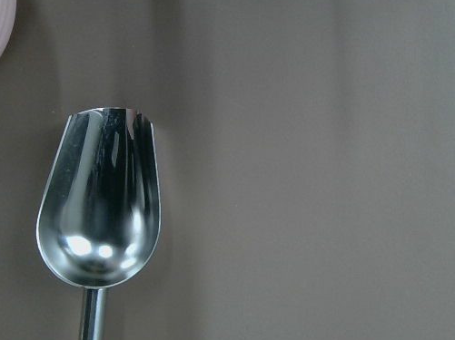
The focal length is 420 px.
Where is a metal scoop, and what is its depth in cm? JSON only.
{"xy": [97, 224], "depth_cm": 33.7}
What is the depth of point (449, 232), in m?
0.36
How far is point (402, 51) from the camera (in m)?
0.35
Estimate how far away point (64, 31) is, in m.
0.36
